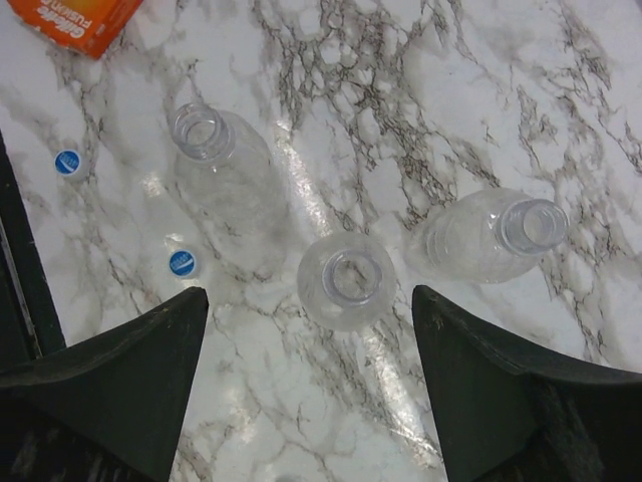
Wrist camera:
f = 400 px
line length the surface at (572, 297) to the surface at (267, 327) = 31 cm
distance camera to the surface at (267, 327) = 39 cm
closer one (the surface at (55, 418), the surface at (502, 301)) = the surface at (55, 418)
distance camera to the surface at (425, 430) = 39 cm
